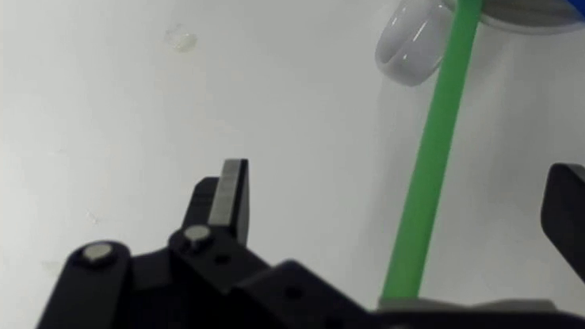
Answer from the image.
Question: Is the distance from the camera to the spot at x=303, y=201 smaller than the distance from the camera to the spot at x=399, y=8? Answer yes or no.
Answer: No

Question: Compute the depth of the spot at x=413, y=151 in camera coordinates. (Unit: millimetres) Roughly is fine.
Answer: ~295 mm

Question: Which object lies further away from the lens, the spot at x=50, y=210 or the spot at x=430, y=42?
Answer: The spot at x=50, y=210

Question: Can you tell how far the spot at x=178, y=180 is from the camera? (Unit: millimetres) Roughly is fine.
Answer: ~305 mm

